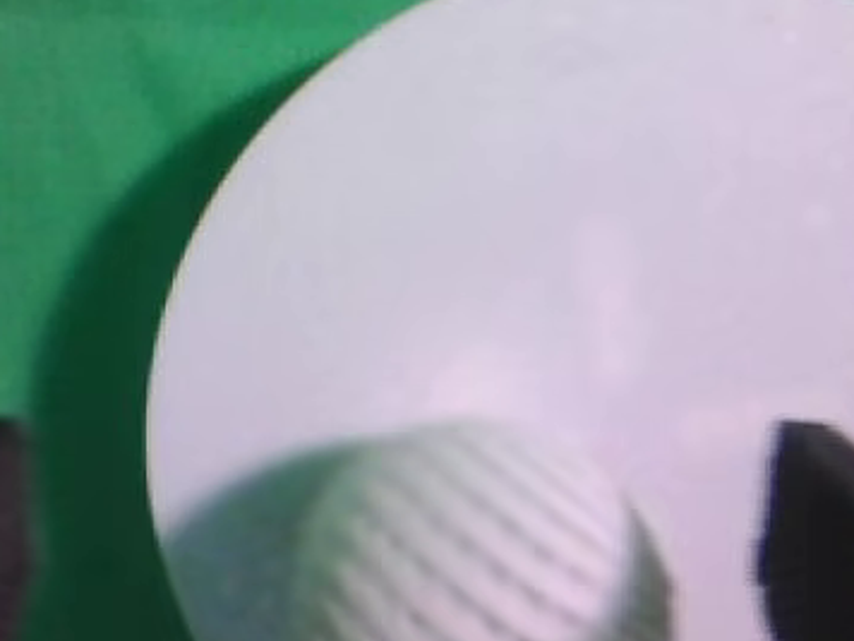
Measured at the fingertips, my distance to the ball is 19 mm.
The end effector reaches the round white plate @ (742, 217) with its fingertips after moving 44 mm to the right, 17 mm up and 39 mm forward.
